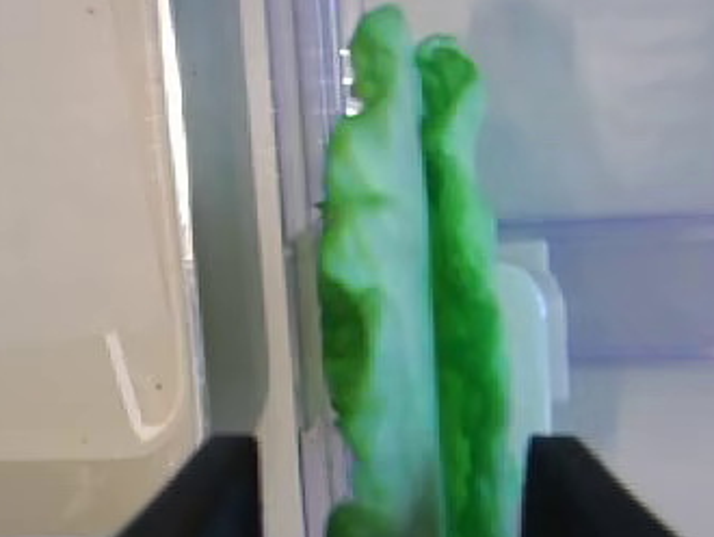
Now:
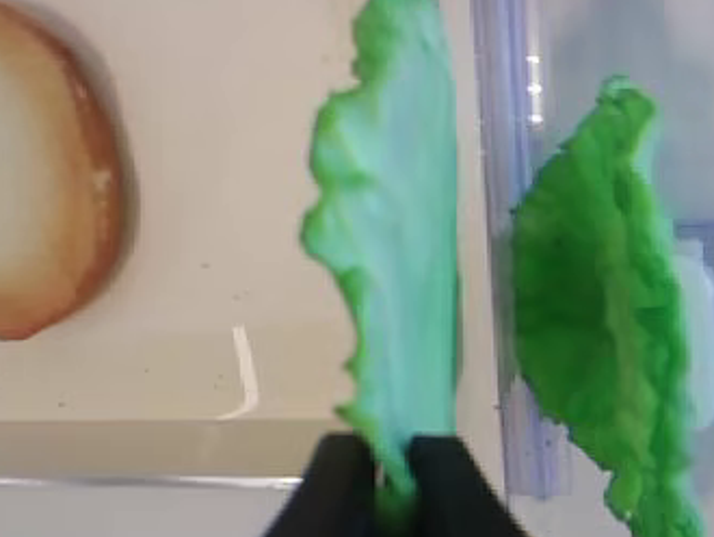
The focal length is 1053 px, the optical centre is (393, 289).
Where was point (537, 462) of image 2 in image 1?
hidden
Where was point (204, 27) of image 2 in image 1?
out of view
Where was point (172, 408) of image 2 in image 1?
out of view
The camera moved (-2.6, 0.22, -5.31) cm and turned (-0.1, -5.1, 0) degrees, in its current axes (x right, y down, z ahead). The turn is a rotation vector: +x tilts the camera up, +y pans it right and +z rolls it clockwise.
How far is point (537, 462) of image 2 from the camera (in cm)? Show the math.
Match in image 1: hidden, so can't triangulate
Estimated depth ≈ 29.6 cm
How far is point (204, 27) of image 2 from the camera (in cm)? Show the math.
Match in image 1: out of view, so can't triangulate
Estimated depth ≈ 28.8 cm
